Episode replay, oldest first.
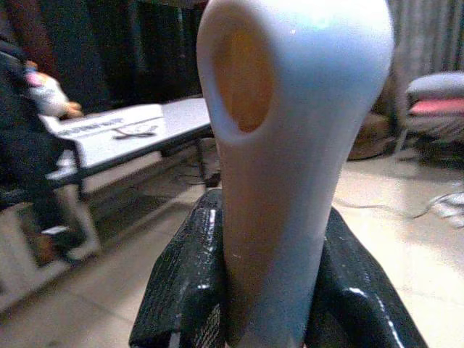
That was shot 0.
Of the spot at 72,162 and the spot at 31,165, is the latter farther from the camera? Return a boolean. False
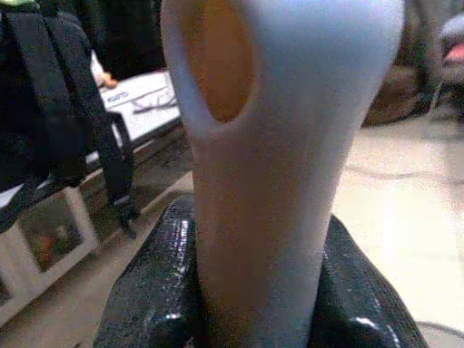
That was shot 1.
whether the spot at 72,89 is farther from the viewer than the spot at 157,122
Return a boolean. False
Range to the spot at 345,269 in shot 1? The spot at 345,269 in shot 1 sits about 62 mm away.
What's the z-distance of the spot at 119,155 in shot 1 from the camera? Approximately 506 mm.
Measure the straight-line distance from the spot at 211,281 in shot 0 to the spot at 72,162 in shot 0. Straight line: 586 mm.
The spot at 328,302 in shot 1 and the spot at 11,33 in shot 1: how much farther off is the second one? 348 mm farther.
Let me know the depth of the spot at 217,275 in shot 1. Somewhere near 58 mm.
